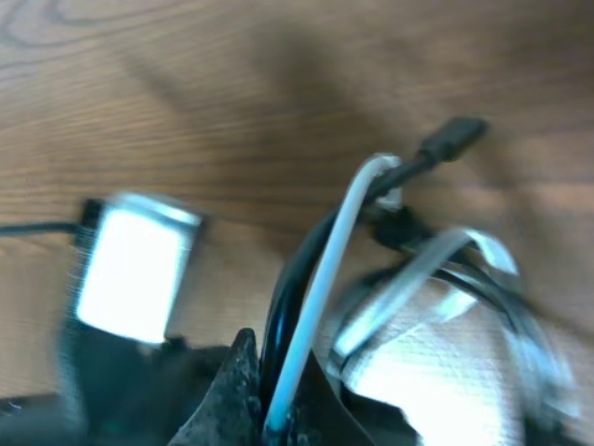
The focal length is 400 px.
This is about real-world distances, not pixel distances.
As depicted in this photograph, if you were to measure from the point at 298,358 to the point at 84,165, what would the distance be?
1.190 feet

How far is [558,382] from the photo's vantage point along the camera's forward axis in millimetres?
228

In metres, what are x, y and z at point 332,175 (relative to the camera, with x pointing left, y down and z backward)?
(-0.023, -0.032, -0.276)

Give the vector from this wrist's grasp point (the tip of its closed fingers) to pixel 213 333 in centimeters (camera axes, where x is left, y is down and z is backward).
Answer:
(5.7, 5.2, -21.6)

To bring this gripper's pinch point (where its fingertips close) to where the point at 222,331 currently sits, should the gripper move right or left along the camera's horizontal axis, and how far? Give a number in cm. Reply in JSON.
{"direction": "left", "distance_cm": 4.9}

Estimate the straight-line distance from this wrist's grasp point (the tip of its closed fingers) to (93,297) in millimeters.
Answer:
62

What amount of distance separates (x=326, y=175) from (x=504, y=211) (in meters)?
0.108

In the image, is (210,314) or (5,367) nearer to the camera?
(210,314)

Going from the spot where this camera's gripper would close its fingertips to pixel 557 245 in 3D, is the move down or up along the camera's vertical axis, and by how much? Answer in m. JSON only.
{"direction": "up", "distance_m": 0.022}

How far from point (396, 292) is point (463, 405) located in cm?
7.4

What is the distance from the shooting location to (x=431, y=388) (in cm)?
25.1

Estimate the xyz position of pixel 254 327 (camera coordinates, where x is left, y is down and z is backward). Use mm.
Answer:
(32, 78, -297)

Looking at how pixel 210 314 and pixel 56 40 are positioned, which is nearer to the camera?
pixel 210 314

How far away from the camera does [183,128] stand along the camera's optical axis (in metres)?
0.323

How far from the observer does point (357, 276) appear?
0.269 metres

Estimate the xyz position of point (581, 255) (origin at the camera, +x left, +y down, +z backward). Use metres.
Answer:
(-0.149, 0.017, -0.225)

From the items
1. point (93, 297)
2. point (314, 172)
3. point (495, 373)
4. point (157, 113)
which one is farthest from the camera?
point (157, 113)

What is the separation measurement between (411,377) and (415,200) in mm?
110

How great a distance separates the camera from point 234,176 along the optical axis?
305 millimetres

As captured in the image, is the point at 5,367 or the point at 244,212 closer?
the point at 244,212

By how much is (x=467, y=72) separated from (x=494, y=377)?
178 mm

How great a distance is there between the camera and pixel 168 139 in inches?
12.96

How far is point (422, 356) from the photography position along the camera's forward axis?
254 millimetres

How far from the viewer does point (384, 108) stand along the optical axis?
0.264m

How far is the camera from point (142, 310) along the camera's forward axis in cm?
12.5

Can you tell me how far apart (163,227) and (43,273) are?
347 millimetres

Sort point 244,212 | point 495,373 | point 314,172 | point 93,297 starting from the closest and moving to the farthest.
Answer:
point 93,297, point 495,373, point 314,172, point 244,212
